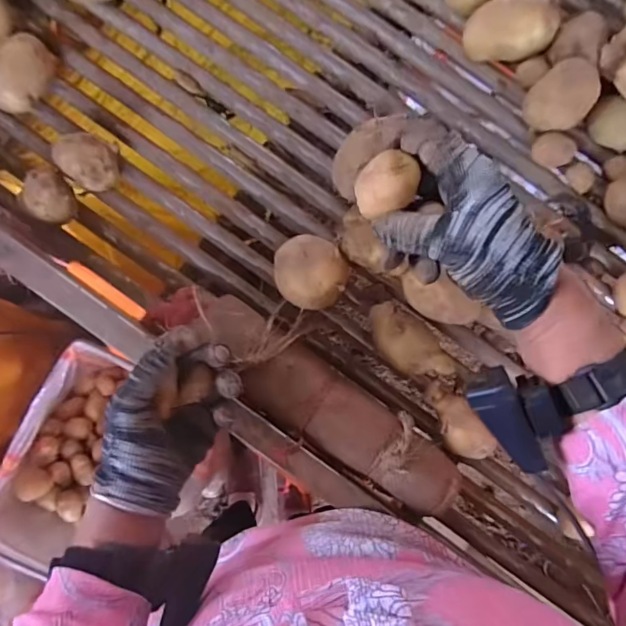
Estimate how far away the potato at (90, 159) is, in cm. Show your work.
Endpoints: (52, 161), (119, 161)
Real size ≈ 6.3 cm
Size in the image = 119 - 52 = 67 px
Focal length ≈ 470 px
Distance = focal length × real size / size in the image = 470 × 6.3 / 67 = 44.2 cm
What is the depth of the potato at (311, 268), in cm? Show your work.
Endpoints: (273, 272), (350, 272)
Real size ≈ 7.3 cm
Size in the image = 350 - 273 = 77 px
Distance = focal length × real size / size in the image = 470 × 7.3 / 77 = 44.6 cm
